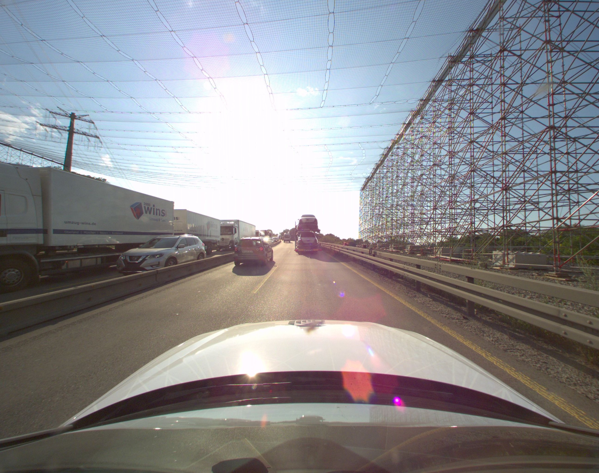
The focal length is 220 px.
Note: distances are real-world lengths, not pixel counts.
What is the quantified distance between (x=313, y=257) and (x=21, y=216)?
13972 millimetres

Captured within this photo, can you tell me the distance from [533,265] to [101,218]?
853 inches

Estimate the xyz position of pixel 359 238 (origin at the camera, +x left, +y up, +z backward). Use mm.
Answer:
(-15298, -1031, -60930)

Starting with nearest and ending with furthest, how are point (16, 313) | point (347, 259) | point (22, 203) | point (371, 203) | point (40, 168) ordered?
point (16, 313), point (22, 203), point (40, 168), point (347, 259), point (371, 203)

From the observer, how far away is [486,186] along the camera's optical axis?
19589 millimetres

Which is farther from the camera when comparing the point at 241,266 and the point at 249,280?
the point at 241,266

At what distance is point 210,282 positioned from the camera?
7.72 meters

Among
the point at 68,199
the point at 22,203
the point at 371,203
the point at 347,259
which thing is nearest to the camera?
the point at 22,203

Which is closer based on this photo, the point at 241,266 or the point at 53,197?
the point at 53,197

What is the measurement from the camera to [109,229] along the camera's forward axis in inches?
391

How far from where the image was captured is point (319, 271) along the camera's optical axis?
10029 millimetres

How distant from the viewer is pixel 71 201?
828 cm

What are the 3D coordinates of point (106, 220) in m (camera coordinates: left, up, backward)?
(8.61, 0.62, -9.80)

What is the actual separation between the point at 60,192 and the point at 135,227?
12.2 ft

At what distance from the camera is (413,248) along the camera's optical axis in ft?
91.2

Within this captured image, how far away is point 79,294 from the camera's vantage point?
15.9 feet

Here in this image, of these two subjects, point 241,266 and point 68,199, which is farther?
point 241,266

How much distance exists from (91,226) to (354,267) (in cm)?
1152

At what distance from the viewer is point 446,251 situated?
2010 centimetres

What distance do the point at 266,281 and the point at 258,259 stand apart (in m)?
3.57

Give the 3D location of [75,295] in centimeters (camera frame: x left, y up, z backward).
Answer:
(486, -128, -478)

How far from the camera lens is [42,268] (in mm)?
7429

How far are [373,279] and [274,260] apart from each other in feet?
26.5
